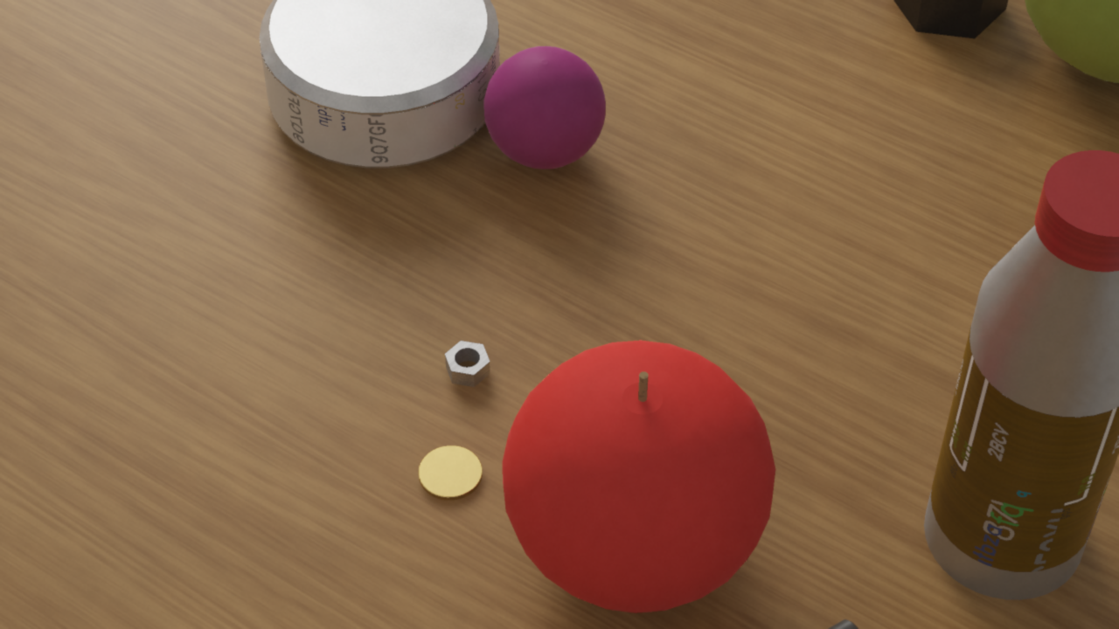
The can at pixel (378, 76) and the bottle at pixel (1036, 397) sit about 272 mm from each other.
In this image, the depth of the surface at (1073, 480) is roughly 559 mm.
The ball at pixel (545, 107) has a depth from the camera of 688 mm.
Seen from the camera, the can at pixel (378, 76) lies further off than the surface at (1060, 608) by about 98 mm.
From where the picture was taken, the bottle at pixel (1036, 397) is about 533 mm away.
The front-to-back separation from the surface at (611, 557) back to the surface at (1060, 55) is 179 mm.
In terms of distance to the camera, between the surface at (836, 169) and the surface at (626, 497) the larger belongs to the surface at (836, 169).
